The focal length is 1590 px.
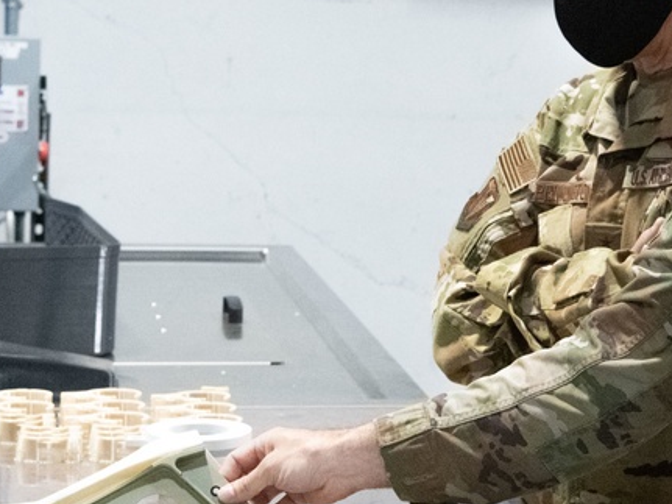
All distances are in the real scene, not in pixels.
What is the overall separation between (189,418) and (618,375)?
2.35 ft

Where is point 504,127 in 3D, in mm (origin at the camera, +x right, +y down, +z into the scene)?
(509, -377, 4772)

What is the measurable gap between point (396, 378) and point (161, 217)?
7.16 feet

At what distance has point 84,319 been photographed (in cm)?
271

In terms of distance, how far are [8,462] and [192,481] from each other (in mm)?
459

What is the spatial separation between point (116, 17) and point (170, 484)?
3066 mm

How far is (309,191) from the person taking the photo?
4710 millimetres

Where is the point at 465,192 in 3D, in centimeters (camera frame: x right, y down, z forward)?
(39, -18, 479)

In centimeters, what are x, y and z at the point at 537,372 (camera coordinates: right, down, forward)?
(21, 12, 162)

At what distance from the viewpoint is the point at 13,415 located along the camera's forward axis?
6.84ft

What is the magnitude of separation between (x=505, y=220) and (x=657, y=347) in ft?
2.41

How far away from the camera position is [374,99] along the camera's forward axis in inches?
185

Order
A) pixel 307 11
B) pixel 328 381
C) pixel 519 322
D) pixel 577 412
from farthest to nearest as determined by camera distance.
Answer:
1. pixel 307 11
2. pixel 328 381
3. pixel 519 322
4. pixel 577 412

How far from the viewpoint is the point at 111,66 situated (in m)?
4.56

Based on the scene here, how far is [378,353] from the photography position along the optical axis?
9.11ft

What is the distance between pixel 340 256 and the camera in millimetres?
4758

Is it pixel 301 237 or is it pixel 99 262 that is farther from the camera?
pixel 301 237

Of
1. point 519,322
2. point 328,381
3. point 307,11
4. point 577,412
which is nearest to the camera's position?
point 577,412

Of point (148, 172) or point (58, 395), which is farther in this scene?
point (148, 172)

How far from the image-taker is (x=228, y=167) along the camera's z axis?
466cm

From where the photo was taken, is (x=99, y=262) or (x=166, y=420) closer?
(x=166, y=420)

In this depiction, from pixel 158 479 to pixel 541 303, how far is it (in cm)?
62

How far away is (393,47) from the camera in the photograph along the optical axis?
15.3 ft
